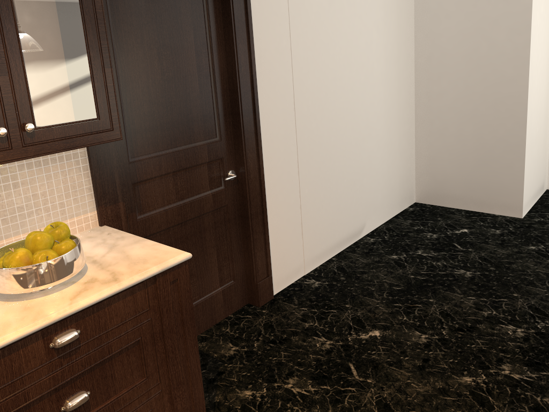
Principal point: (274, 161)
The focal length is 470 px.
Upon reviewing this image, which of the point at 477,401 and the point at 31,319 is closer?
the point at 31,319

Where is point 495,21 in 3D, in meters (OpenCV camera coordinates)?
(1.94, -1.22, 4.16)

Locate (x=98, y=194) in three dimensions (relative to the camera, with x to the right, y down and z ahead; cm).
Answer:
(-81, 15, 219)

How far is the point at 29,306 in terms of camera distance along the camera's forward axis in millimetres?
1512

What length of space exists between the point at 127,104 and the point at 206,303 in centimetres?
131

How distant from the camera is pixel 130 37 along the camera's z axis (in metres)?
2.37

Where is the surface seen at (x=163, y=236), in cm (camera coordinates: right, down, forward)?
(-62, 42, 264)

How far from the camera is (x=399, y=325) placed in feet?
9.32

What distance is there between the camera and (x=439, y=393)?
2266mm

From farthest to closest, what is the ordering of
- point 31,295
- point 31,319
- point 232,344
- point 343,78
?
1. point 343,78
2. point 232,344
3. point 31,295
4. point 31,319

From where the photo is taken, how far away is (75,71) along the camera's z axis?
5.81 feet

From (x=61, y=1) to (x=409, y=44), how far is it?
3587mm

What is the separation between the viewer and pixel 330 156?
369 cm

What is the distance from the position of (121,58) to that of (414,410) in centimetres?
217

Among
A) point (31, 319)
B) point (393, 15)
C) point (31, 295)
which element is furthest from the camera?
point (393, 15)

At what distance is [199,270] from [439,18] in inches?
128

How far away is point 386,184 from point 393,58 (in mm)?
1170

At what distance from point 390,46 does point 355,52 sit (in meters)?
0.62

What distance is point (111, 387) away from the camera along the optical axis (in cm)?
166

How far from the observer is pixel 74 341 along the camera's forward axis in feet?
5.02

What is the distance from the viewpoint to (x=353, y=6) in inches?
148

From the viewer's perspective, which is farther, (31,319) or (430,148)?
(430,148)

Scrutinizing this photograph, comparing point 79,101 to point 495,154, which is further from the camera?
point 495,154
